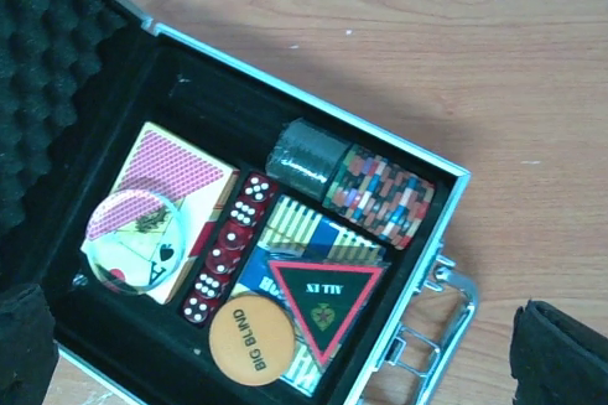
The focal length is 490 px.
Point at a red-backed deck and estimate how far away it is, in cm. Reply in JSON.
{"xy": [181, 176], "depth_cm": 28.8}
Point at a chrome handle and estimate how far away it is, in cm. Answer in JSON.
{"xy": [455, 332], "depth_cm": 26.9}
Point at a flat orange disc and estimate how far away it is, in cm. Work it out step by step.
Location: (253, 339)
Edge pixels: (220, 308), (284, 372)
Apparent span = sqrt((284 - 220)**2 + (372 - 308)**2) = 91 px
True span ~ 4.9 cm
Depth = focal length * true span / apparent span = 490 * 4.9 / 91 = 26.4 cm
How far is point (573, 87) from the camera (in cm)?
27.9
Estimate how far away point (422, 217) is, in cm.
24.6
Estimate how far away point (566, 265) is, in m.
0.270
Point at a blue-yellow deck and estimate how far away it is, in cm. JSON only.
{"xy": [299, 223], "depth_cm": 27.3}
